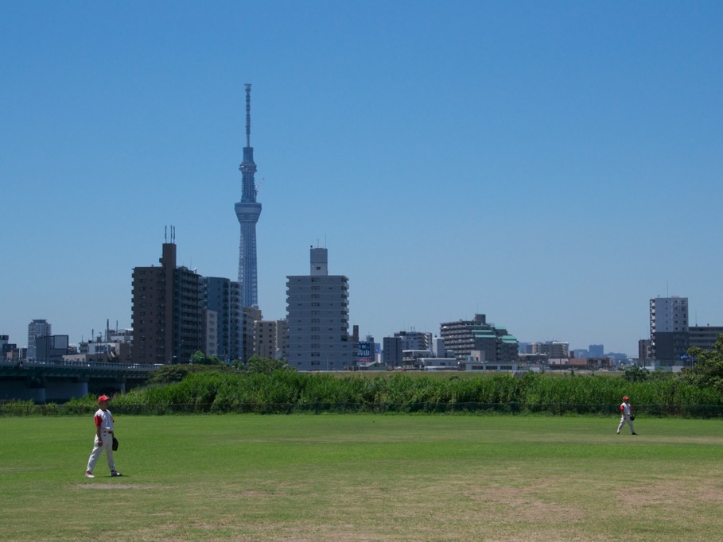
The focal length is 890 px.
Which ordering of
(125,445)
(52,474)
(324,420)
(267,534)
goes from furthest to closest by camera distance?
(324,420), (125,445), (52,474), (267,534)

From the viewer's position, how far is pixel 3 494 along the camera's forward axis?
906 inches

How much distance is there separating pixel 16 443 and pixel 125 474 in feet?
57.8

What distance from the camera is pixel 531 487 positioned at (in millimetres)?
24366

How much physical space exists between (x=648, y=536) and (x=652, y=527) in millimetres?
1053

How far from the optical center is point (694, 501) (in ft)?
71.7

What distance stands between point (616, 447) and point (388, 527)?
867 inches

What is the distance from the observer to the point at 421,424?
57.2m

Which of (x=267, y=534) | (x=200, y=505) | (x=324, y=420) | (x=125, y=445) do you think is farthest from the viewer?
(x=324, y=420)

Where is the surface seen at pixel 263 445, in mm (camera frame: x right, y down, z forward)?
(-4317, 7707, 39228)

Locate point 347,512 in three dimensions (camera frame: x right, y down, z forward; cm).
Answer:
(-30, 541, 1994)

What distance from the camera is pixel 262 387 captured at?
78.6 metres

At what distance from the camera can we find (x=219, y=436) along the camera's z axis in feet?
150

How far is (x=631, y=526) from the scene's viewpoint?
18.4 m

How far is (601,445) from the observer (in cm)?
3899

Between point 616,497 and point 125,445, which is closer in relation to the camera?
point 616,497

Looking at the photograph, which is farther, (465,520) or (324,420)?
(324,420)

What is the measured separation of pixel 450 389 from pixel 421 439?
3433 centimetres

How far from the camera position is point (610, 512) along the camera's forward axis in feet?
65.6

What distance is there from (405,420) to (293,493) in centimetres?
4162

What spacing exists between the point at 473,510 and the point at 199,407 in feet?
189

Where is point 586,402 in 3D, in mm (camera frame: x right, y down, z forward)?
(18279, 10698, 72340)

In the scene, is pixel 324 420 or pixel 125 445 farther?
pixel 324 420
